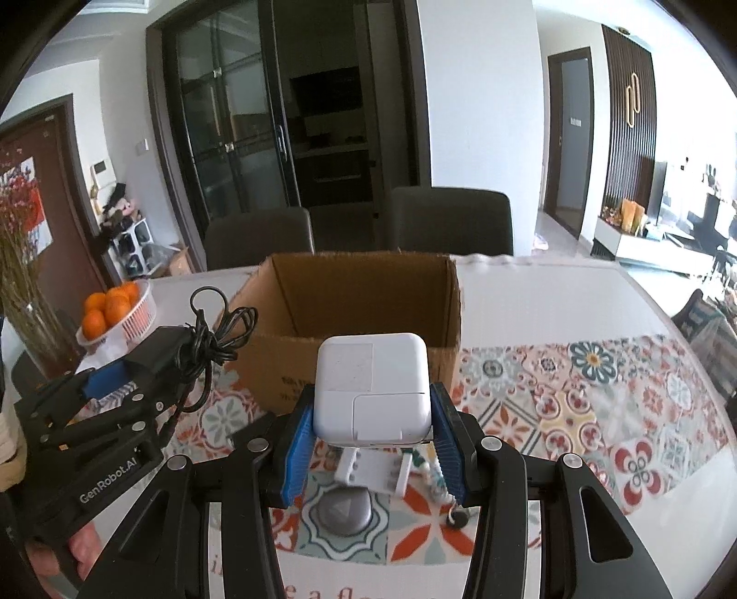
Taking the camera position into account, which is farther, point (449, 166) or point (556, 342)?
point (449, 166)

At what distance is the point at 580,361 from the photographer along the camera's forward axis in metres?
0.354

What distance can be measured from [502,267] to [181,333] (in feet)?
1.989

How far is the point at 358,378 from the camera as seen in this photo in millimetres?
103

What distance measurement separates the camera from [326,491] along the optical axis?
0.861 feet

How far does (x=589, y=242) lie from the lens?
2.126 m

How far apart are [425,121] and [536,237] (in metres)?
1.184

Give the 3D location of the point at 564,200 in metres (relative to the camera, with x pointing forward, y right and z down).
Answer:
(2.801, 2.461, -1.501)

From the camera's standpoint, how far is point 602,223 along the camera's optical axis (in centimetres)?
180.2

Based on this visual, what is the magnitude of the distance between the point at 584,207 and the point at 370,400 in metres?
3.156

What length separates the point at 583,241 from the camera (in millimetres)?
2236

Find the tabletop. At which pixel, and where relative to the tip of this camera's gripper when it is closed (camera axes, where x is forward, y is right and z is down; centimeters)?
(529, 286), offset (38.8, 32.1, -9.9)

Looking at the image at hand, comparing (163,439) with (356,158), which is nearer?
(163,439)

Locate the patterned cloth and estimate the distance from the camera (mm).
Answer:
(576, 404), 300 mm

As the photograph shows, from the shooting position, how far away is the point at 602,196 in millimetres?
1770

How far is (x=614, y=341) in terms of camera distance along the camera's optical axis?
1.213 ft

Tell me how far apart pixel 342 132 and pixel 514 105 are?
2352 mm

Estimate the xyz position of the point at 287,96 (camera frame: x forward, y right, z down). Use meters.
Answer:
(2.473, -1.006, -2.598)

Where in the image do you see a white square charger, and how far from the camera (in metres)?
(373,387), 0.102 metres
